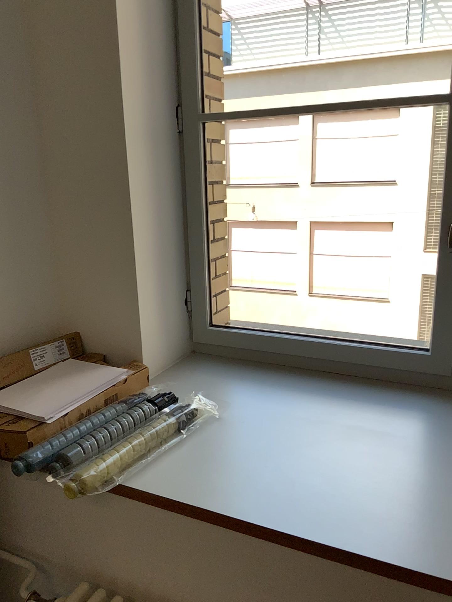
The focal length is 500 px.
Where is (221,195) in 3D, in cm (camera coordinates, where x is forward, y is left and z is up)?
(190, 1, 38)

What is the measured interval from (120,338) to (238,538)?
2.53ft

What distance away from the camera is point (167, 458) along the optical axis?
3.71ft

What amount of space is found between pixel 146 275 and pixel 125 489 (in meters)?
0.68

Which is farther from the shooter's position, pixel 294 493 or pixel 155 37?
pixel 155 37

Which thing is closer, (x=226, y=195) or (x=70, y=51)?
(x=70, y=51)

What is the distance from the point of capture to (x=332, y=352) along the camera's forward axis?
156 centimetres

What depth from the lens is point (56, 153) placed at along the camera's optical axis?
1484 mm

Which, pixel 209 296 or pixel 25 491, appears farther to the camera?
pixel 209 296

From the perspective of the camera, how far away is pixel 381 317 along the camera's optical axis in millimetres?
2023

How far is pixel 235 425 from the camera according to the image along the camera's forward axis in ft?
4.17

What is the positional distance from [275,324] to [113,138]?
103cm

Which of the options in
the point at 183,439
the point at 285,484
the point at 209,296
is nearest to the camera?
the point at 285,484

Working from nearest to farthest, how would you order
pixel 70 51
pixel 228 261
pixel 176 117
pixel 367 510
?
pixel 367 510 < pixel 70 51 < pixel 176 117 < pixel 228 261

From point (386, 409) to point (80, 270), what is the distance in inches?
38.8

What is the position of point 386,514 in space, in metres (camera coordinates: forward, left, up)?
(0.93, -0.30, -0.41)

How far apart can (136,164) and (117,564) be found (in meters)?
1.03

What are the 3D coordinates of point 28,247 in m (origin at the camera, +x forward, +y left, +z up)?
(1.48, 0.58, 0.14)

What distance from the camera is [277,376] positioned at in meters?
1.59

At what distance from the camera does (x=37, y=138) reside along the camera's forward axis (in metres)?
1.49

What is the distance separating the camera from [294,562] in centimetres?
92

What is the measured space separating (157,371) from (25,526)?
0.57 meters

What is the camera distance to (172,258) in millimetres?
1665
